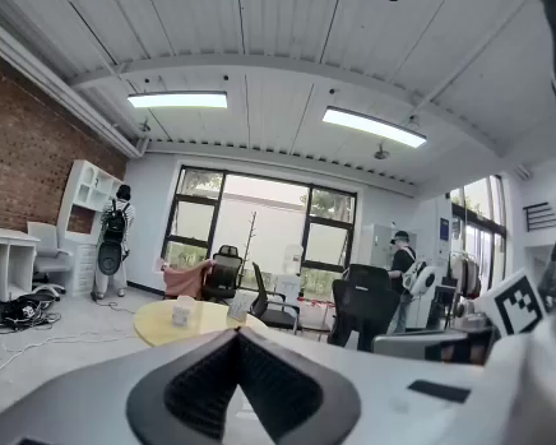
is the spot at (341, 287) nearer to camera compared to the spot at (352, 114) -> Yep.
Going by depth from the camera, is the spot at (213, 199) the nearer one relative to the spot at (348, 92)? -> Nope.
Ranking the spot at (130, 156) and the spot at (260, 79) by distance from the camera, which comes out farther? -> spot at (130, 156)
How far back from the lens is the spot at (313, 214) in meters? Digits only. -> 3.79
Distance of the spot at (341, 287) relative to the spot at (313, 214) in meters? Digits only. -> 2.36
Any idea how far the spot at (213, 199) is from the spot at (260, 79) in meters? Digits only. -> 2.35
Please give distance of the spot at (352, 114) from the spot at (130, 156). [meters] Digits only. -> 3.93
